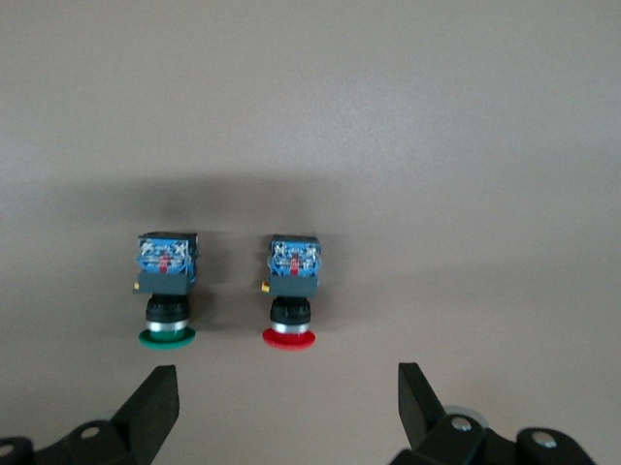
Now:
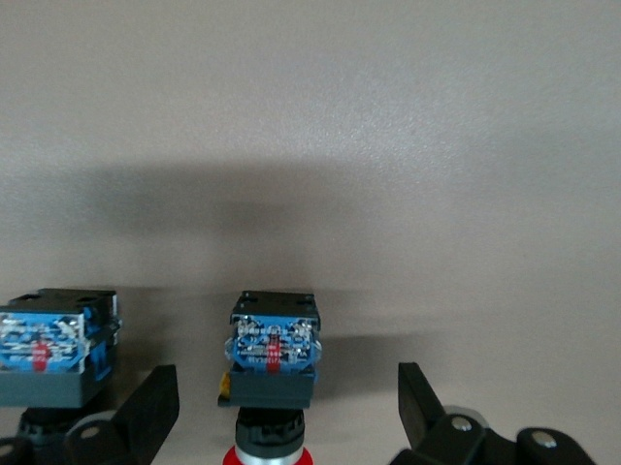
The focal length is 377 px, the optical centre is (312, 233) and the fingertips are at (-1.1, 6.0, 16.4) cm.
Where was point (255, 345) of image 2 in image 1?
[284, 259]
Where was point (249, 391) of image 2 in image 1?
[280, 285]
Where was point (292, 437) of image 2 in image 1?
[304, 314]
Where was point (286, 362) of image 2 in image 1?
[302, 269]
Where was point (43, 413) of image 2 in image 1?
[161, 297]
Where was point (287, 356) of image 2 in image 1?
[302, 266]
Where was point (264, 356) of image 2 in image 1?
[289, 265]
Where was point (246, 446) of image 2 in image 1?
[277, 317]
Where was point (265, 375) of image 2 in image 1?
[289, 277]
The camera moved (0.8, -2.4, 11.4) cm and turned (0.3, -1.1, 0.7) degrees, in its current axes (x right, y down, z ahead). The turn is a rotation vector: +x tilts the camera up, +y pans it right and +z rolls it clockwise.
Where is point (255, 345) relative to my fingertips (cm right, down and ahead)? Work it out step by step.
Same point in image 1: (284, 259)
Lens distortion: small
Corrected for the turn = (284, 259) rotated by (-0.3, 1.1, -0.7) degrees = (292, 261)
Shift in y = 261 - 345 = -84 px
Pixels from centre = 261 - 233 = 28 px
Depth = (focal length * move down - pixels from centre * move ahead) / shift = (377 * (-2.4) - 28 * 11.4) / (-84) = (-904.8 - 319.2) / (-84) = -1224 / (-84) = 14.6 cm
Right of the camera = (x - centre x) * depth / focal length = (255 - 312) * 14.6 / 377 = -2.2 cm
Down from the camera = (y - centre y) * depth / focal length = (345 - 233) * 14.6 / 377 = 4.3 cm
Offset = (right, down, depth) - fingertips = (-2.2, 4.3, 14.6) - (-1.1, 6.0, 16.4) = (-1.1, -1.7, -1.8) cm
Between the fingers? no
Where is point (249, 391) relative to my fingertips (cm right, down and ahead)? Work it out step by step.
Same point in image 1: (280, 285)
Lens distortion: small
Corrected for the turn = (280, 285) rotated by (-0.3, 1.1, -0.7) degrees = (288, 287)
Shift in y = 287 - 391 = -104 px
Pixels from centre = 287 - 233 = 54 px
Depth = (focal length * move down - pixels from centre * move ahead) / shift = (377 * (-2.4) - 54 * 11.4) / (-104) = (-904.8 - 615.6) / (-104) = -1520.4 / (-104) = 14.6 cm
Right of the camera = (x - centre x) * depth / focal length = (249 - 312) * 14.6 / 377 = -2.4 cm
Down from the camera = (y - centre y) * depth / focal length = (391 - 233) * 14.6 / 377 = 6.1 cm
Offset = (right, down, depth) - fingertips = (-2.4, 6.1, 14.6) - (-1.1, 6.0, 16.4) = (-1.3, 0.1, -1.8) cm
Between the fingers? yes
